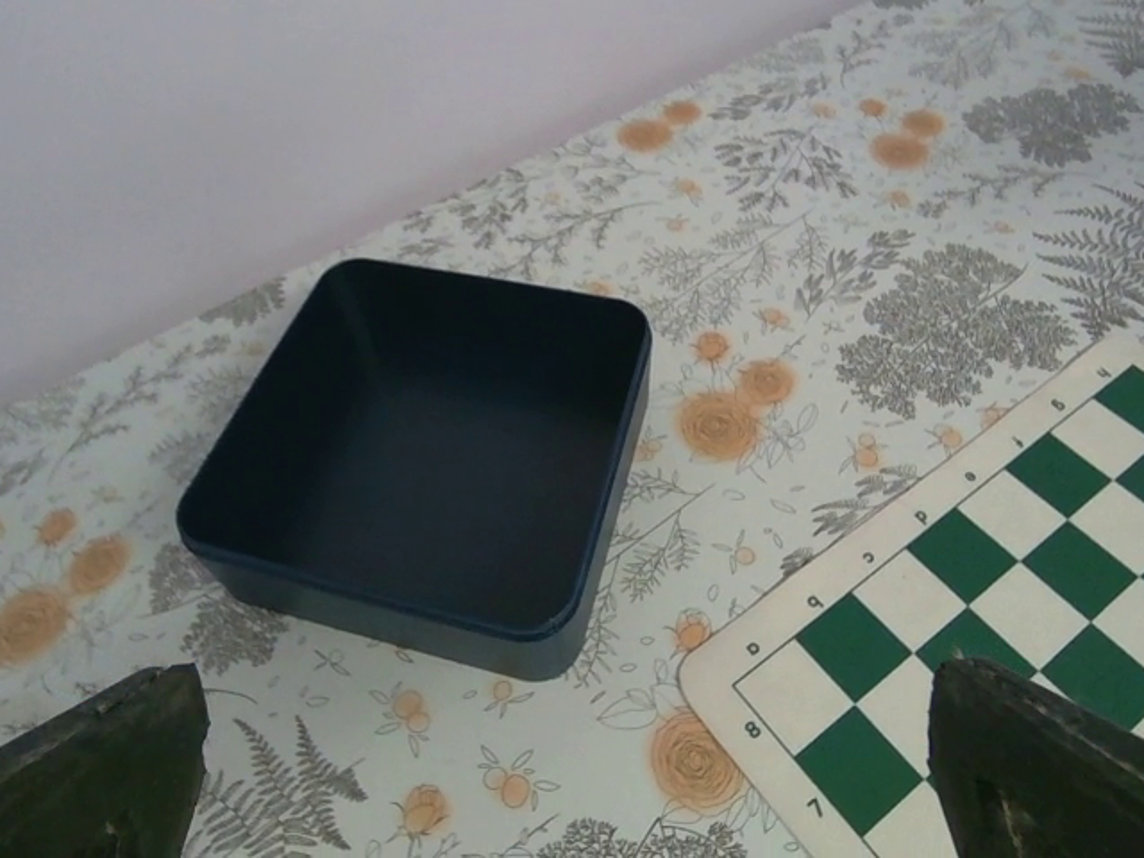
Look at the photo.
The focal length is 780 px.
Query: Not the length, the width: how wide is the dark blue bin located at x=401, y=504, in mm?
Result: 188 millimetres
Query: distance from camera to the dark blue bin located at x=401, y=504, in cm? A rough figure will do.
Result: 40 centimetres
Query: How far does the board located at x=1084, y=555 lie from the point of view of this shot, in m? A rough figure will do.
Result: 0.36 metres
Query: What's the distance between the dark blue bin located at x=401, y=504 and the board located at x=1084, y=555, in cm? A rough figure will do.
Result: 33 centimetres
